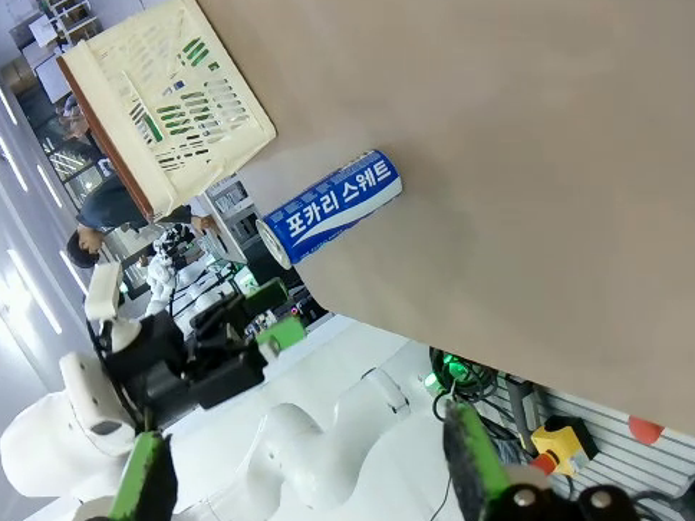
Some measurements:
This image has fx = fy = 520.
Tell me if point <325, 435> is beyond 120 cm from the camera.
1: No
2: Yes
1
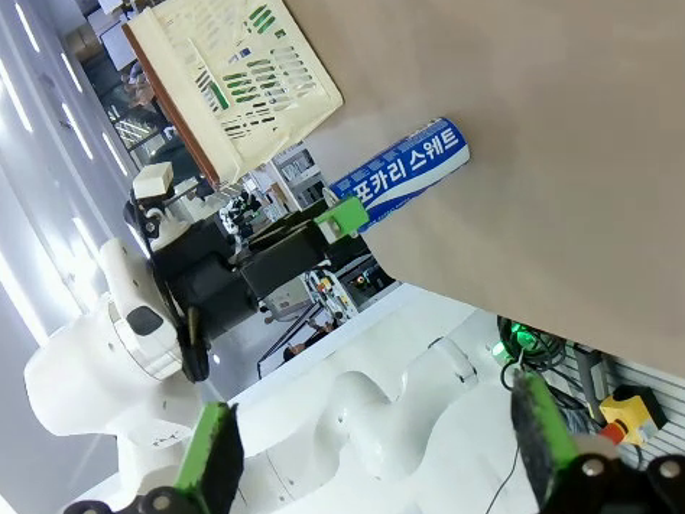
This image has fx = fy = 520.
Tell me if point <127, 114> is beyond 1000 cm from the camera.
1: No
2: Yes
1
